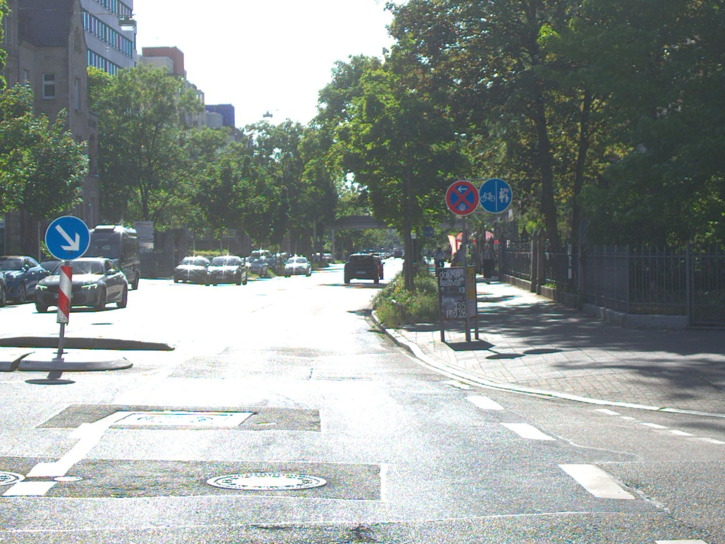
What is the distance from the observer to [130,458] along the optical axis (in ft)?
38.6

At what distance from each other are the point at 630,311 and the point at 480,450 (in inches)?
687

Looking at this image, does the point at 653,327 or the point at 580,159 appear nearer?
the point at 653,327

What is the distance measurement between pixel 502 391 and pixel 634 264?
11.9 m

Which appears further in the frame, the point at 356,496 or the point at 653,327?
the point at 653,327

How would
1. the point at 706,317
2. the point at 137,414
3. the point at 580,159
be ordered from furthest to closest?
the point at 580,159, the point at 706,317, the point at 137,414

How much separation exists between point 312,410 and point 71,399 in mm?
2554

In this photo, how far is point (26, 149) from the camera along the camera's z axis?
52749 millimetres

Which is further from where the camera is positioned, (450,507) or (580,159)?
(580,159)

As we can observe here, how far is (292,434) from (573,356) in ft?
31.5

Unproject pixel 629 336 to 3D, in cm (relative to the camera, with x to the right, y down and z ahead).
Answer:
(432, 103, 2591)

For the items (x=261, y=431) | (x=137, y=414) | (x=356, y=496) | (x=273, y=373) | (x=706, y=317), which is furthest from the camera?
(x=706, y=317)

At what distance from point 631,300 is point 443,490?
19.9m

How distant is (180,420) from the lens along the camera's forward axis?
568 inches

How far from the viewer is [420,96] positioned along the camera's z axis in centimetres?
3998

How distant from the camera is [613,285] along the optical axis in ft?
107

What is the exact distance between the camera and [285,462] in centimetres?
1162

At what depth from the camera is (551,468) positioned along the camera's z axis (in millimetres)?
11317

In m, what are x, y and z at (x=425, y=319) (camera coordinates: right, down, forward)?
(1.35, 1.01, 34.01)

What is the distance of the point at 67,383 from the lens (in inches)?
718

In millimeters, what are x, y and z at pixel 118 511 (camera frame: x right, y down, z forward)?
(-1421, 1388, 9315)

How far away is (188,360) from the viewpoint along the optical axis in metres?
22.1

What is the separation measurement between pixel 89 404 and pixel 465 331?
48.2 ft
